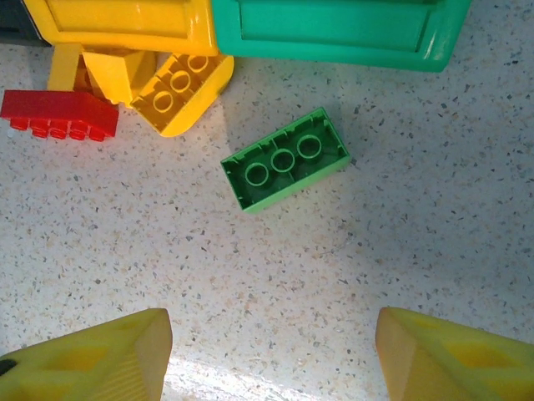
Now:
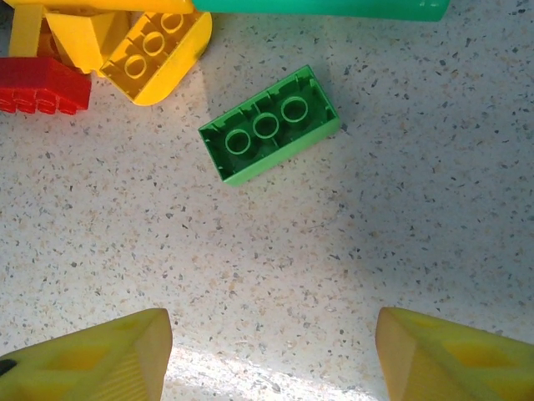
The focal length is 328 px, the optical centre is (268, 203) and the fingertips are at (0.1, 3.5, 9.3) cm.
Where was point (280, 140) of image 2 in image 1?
[295, 173]
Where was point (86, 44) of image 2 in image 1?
[118, 80]
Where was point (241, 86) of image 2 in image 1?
[259, 120]
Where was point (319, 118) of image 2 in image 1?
[331, 154]
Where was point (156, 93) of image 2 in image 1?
[181, 125]
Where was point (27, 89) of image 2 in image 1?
[62, 119]
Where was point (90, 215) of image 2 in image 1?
[114, 235]
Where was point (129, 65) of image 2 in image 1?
[157, 100]
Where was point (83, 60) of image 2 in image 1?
[113, 93]
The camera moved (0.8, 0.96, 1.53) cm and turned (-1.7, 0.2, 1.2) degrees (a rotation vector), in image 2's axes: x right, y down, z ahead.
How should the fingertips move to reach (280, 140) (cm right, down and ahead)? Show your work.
Same point in image 1: (295, 173)
Lens distortion: small
Without the rotation = (295, 173) rotated by (1.7, -0.2, -1.2) degrees = (293, 163)
Shift in y = 163 - 140 = 23 px
Pixels from centre = 163 - 203 = -40 px
Depth = (focal length · move down - pixels from centre · move ahead) / shift = (328 · 0.96 - (-40) · 1.53) / 23 = (314.88 - (-61.2)) / 23 = 376.08 / 23 = 16.4 cm
Right of the camera = (x - centre x) · depth / focal length = (280 - 268) · 16.4 / 328 = 0.6 cm
Down from the camera = (y - centre y) · depth / focal length = (140 - 203) · 16.4 / 328 = -3.1 cm
From the fingertips = (right, down, depth) - fingertips = (0.6, -3.1, 16.4) - (0.1, 3.5, 9.3) = (0.5, -6.6, 7.1) cm
Is that point where the fingertips would close? no
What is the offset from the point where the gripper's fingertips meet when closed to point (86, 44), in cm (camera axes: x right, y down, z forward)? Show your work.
Same point in image 1: (118, 80)
Lens distortion: small
Without the rotation = (118, 80) rotated by (1.7, -0.2, -1.2) degrees = (112, 72)
Shift in y = 72 - 44 = 28 px
Pixels from centre = 72 - 203 = -131 px
Depth = (focal length · move down - pixels from centre · move ahead) / shift = (328 · 0.96 - (-131) · 1.53) / 28 = (314.88 - (-200.43)) / 28 = 515.31 / 28 = 18.4 cm
Right of the camera ≈ -10.4 cm
Down from the camera ≈ -9.1 cm
From the fingertips = (right, down, depth) - fingertips = (-10.4, -9.1, 18.4) - (0.1, 3.5, 9.3) = (-10.5, -12.6, 9.1) cm
Is that point where the fingertips would close? no
